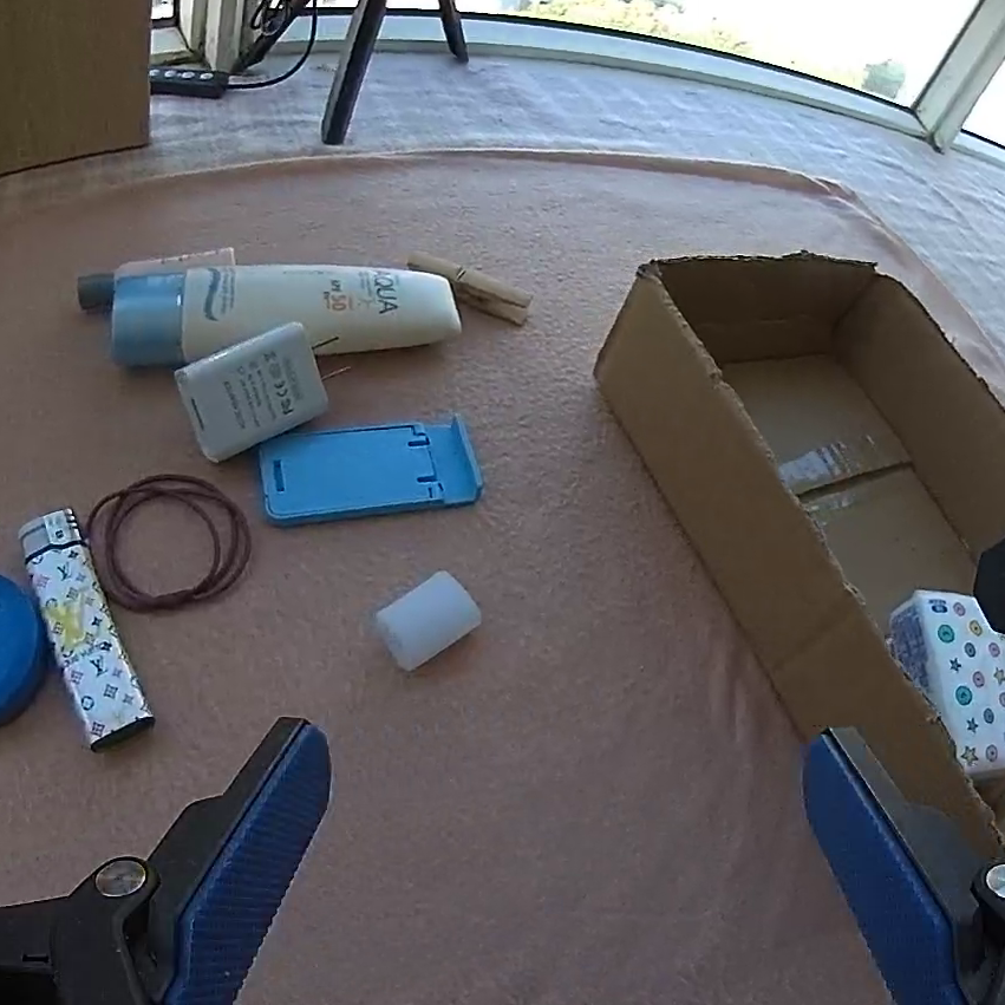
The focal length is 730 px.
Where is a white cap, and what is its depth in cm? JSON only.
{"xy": [429, 619], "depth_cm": 22.3}
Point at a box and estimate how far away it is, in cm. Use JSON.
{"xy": [965, 685], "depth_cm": 24.1}
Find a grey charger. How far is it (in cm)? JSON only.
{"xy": [254, 406], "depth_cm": 23.3}
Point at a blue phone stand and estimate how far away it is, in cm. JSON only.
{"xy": [370, 471], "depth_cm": 25.5}
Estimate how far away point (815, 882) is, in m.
0.222
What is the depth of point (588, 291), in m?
0.358
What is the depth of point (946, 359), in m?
0.330
